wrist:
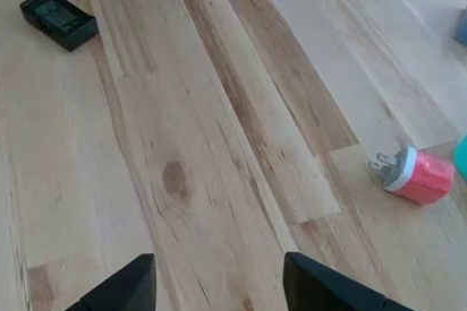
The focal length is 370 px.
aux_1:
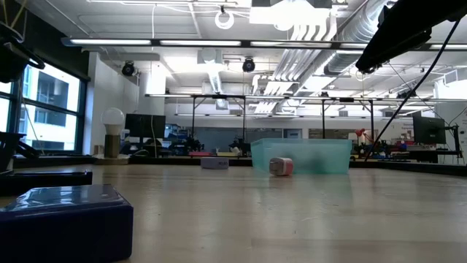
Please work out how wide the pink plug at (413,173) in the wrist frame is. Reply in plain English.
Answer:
My estimate is 3.3 centimeters.
